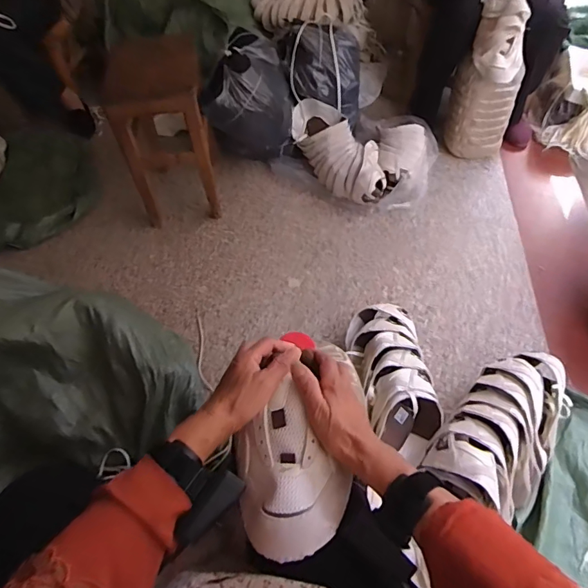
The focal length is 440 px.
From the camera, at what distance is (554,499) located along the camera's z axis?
2.651 feet

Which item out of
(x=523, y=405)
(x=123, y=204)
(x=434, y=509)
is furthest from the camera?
(x=123, y=204)

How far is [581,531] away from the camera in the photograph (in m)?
0.813

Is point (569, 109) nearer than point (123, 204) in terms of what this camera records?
No

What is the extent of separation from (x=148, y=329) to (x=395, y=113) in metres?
1.197

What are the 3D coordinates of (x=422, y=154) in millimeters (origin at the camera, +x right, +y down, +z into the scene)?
(392, -425, 1322)

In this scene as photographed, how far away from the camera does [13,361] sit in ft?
2.706

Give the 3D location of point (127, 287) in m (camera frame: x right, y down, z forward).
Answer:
(-0.448, -0.018, 1.174)

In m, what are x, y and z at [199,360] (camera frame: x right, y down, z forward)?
(-0.227, 0.161, 1.051)

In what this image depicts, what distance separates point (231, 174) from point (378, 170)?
501 millimetres

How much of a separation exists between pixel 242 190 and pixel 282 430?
3.542ft

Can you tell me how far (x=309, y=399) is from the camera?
46.2 cm

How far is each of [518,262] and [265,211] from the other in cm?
73.9

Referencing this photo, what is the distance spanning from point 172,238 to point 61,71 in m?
0.733

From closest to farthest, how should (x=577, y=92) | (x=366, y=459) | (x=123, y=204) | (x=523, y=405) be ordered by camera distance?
1. (x=366, y=459)
2. (x=523, y=405)
3. (x=123, y=204)
4. (x=577, y=92)

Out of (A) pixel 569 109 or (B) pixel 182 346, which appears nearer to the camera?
(B) pixel 182 346

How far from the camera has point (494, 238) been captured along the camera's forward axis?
1242mm

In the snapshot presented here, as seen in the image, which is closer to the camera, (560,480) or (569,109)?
(560,480)

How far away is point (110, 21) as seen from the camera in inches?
59.08

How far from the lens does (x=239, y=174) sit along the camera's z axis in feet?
4.806

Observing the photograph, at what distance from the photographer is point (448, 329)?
107.8 cm

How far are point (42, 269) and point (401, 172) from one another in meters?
1.049

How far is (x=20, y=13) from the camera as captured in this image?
49.52 inches
